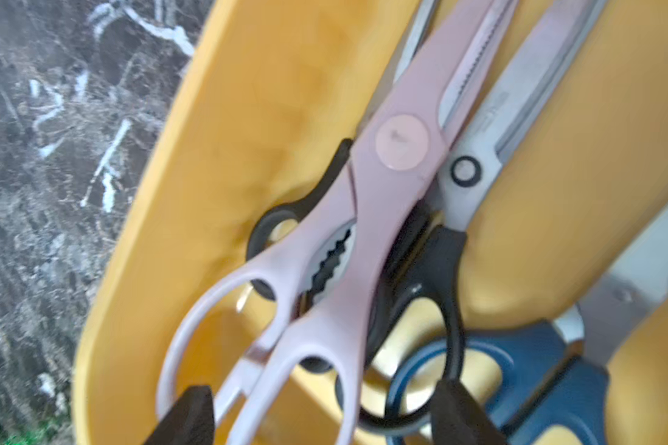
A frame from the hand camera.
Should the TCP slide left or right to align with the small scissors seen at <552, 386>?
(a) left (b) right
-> (b) right
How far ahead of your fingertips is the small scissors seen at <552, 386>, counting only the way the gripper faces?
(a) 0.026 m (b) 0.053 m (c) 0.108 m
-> (a) 0.026 m
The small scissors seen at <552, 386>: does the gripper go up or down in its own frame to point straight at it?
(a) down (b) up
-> (a) down
